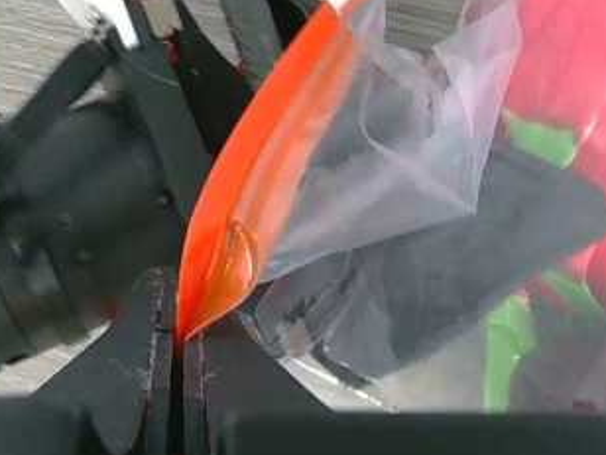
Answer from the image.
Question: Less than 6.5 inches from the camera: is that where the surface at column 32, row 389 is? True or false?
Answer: False

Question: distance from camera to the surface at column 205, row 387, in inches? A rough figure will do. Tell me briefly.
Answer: Roughly 3 inches from the viewpoint.

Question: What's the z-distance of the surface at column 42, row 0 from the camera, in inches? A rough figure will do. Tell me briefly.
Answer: About 14 inches.

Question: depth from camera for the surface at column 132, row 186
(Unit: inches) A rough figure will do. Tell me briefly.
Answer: 7 inches from the camera.

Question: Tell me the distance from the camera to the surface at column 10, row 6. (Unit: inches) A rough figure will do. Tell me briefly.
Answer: Looks like 14 inches.

